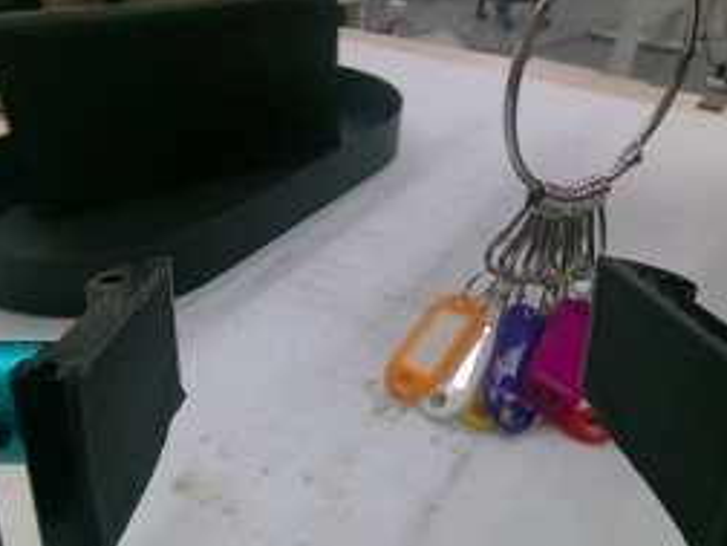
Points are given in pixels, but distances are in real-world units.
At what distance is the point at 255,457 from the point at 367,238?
0.148m

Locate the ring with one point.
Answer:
(595, 76)

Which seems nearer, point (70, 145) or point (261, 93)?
point (70, 145)

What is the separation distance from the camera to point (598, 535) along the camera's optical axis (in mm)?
190

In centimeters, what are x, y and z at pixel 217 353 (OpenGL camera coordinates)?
(-5.8, -3.2, -24.6)

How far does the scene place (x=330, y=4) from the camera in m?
0.360

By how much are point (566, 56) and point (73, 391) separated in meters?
3.051

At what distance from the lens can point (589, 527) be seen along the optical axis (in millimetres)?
192

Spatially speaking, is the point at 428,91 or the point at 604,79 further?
the point at 604,79

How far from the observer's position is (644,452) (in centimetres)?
9.2

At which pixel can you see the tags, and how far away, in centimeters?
(494, 365), 22.9 centimeters

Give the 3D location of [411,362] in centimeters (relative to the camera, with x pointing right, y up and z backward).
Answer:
(1.8, -3.4, -23.9)

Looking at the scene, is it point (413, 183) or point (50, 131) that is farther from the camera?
point (413, 183)

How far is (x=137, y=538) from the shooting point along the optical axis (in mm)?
178

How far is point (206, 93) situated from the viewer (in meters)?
0.343

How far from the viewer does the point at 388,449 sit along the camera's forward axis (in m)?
0.212

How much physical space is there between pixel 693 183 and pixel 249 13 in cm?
28.4

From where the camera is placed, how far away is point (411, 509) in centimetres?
19.3

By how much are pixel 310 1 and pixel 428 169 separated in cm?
12.0
